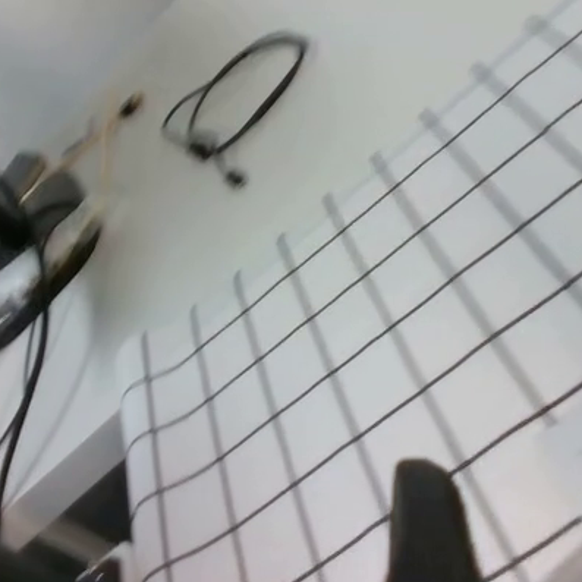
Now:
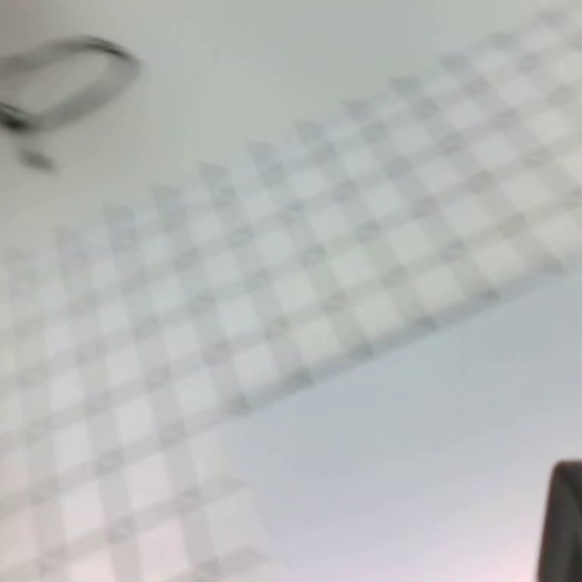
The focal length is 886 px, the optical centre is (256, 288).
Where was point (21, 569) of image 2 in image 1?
out of view
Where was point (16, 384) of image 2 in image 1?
[236, 433]
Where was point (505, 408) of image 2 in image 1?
out of view
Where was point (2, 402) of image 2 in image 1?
[223, 457]
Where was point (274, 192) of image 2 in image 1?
[502, 120]
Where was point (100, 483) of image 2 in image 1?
[342, 542]
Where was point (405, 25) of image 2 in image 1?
out of view
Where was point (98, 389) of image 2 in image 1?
[325, 420]
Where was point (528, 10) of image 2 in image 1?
out of view
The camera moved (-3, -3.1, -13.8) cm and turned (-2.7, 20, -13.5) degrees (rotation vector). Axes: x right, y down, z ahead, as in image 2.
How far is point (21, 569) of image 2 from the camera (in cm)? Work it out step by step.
Match in image 1: out of view, so can't triangulate
Depth: about 49.4 cm
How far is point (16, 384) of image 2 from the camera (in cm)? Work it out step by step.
Match in image 1: (236, 433)
Lens distortion: small
Without the rotation = (236, 433) rotated by (2.7, -20, 13.5) degrees = (-117, 352)
Disparity in x = -117 - 16 = -133 px
Pixels from centre = -117 - 256 = -373 px
Depth = (focal length * move right - pixels from centre * move ahead) / disparity = (886 * (-3) - (-373) * (-13.8)) / (-133) = (-2658 - 5147.4) / (-133) = -7805.4 / (-133) = 58.7 cm
